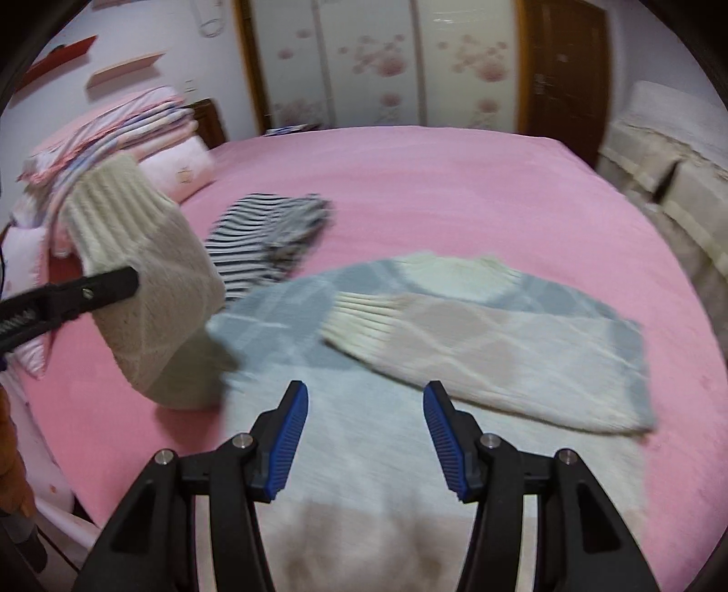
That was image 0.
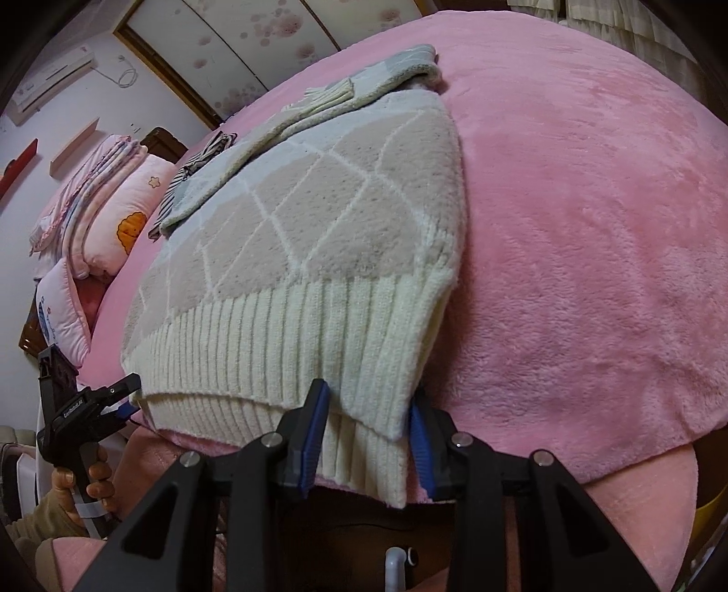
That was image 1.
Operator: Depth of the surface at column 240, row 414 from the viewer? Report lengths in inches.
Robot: Depth: 5.6 inches.
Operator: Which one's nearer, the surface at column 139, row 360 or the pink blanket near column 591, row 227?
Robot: The nearer one is the pink blanket near column 591, row 227.
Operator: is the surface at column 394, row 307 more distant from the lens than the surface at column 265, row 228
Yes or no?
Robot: No
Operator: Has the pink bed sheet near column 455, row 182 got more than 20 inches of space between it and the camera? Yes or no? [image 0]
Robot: Yes
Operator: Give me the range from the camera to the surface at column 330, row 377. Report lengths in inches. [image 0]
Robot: I'd estimate 10.8 inches.
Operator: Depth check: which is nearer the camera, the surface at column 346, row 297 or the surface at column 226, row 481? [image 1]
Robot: That's the surface at column 226, row 481.
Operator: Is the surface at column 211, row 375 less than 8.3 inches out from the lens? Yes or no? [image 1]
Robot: Yes
